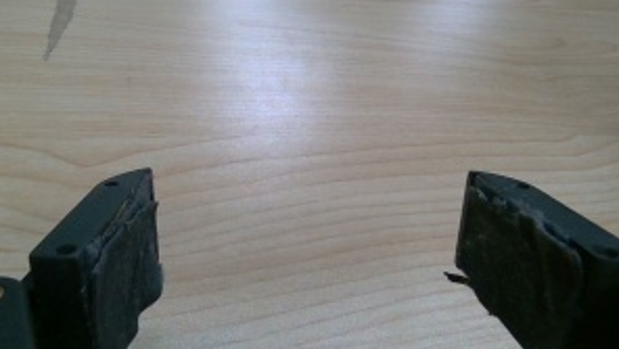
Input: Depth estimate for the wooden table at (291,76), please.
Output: The estimated depth of the wooden table at (291,76) from the camera is 21.8 cm.
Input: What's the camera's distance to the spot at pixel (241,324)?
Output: The spot at pixel (241,324) sits 12.4 cm from the camera.
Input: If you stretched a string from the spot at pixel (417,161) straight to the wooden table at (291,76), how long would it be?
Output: A straight line from the spot at pixel (417,161) to the wooden table at (291,76) would be 7.1 cm long.
